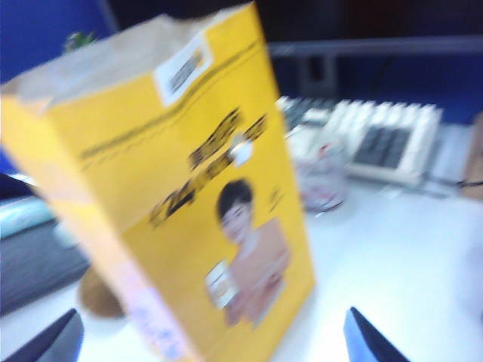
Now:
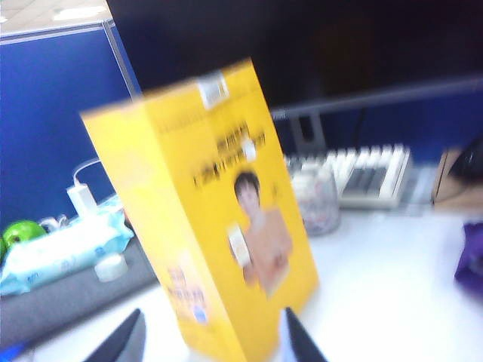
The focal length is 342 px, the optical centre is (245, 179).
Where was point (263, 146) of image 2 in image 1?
[262, 134]
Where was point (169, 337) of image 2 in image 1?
[138, 335]
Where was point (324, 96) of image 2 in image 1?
[348, 34]
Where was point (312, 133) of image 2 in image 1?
[324, 76]
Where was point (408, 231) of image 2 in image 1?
[428, 220]
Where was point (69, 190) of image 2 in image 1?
hidden
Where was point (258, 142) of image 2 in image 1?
[254, 132]
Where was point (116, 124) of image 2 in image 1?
[18, 120]
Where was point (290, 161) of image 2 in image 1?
[290, 103]
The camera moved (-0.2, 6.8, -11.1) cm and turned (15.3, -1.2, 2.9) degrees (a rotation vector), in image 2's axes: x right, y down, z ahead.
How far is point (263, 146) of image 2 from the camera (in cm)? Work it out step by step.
Match in image 1: (262, 134)
Lens distortion: small
Without the rotation = (262, 134) rotated by (-15.3, 1.2, -2.9) degrees = (269, 225)
Parallax in y = 225 - 146 = 79 px
Pixels from centre = 225 - 179 = 46 px
Depth = (focal length × move down - pixels from centre × move ahead) / parallax = (342 × 6.8 - 46 × (-11.1)) / 79 = (2325.6 - (-510.6)) / 79 = 2836.2 / 79 = 35.9 cm
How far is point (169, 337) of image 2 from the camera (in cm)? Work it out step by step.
Match in image 1: (138, 335)
Lens distortion: small
Without the rotation = (138, 335) rotated by (-15.3, 1.2, -2.9) degrees = (139, 469)
Parallax in y = 469 - 337 = 132 px
Pixels from centre = 469 - 179 = 290 px
Depth = (focal length × move down - pixels from centre × move ahead) / parallax = (342 × 6.8 - 290 × (-11.1)) / 132 = (2325.6 - (-3219)) / 132 = 5544.6 / 132 = 42.0 cm
